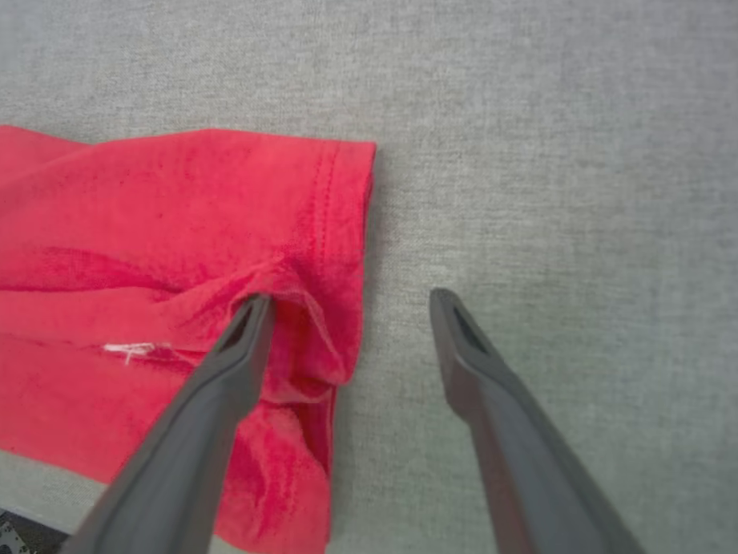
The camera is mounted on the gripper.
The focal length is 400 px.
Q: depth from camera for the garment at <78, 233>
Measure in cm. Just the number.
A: 14.1
